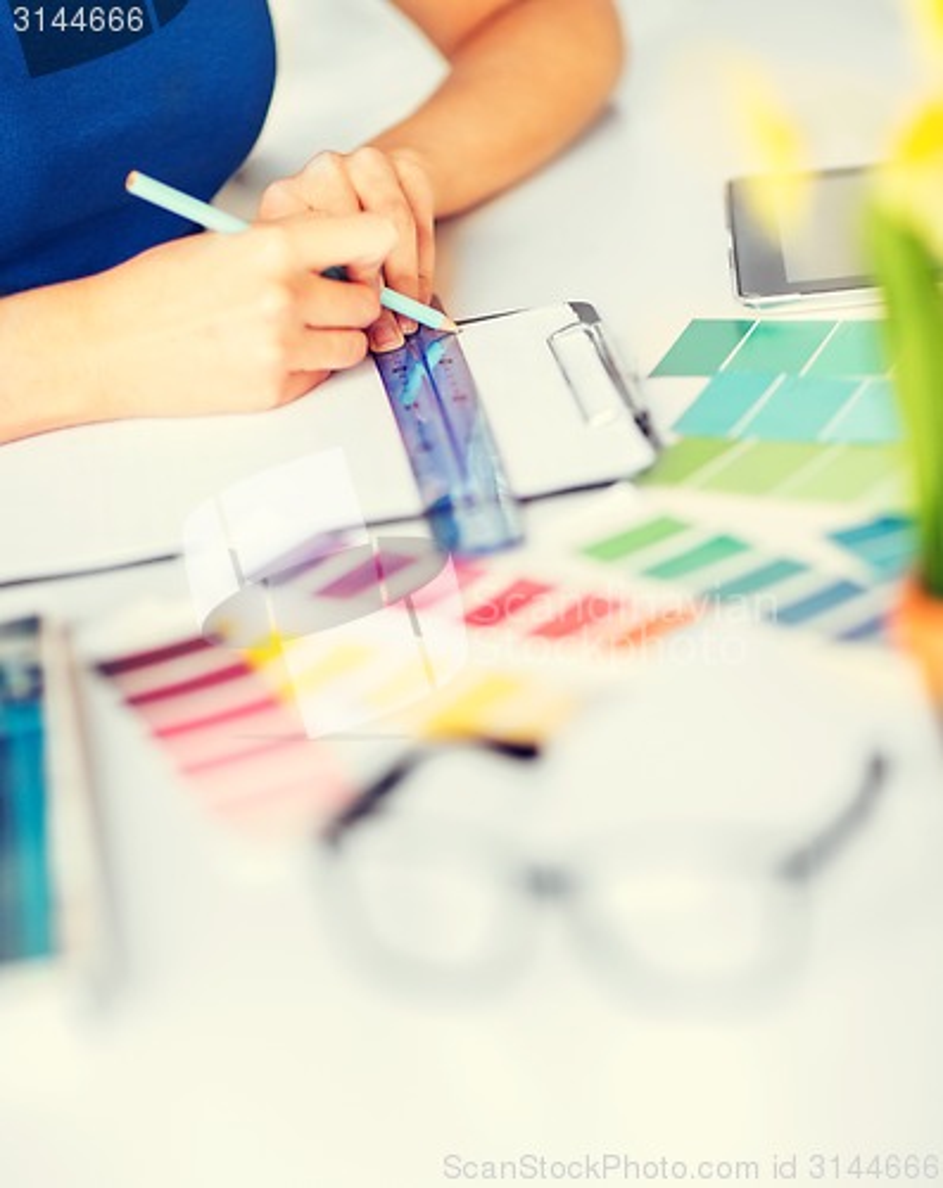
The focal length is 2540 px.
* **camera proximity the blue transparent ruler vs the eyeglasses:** The eyeglasses
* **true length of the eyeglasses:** 6 inches
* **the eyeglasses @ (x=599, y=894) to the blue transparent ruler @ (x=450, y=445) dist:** 11 inches
